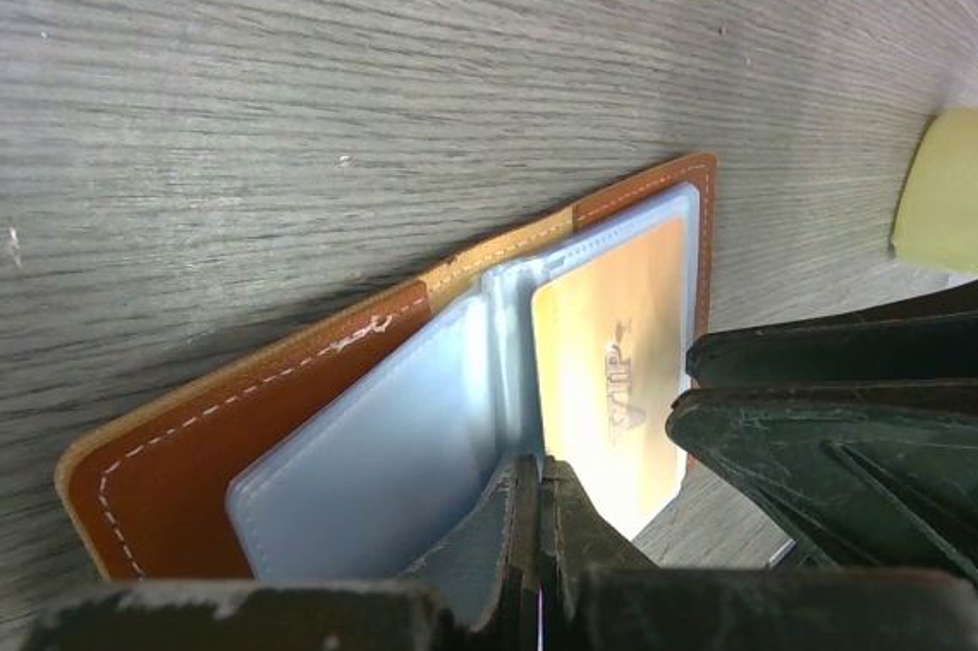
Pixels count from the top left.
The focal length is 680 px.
Q1. Where's the card holder located at (380, 474) relative to the claw, left or right?
A1. left

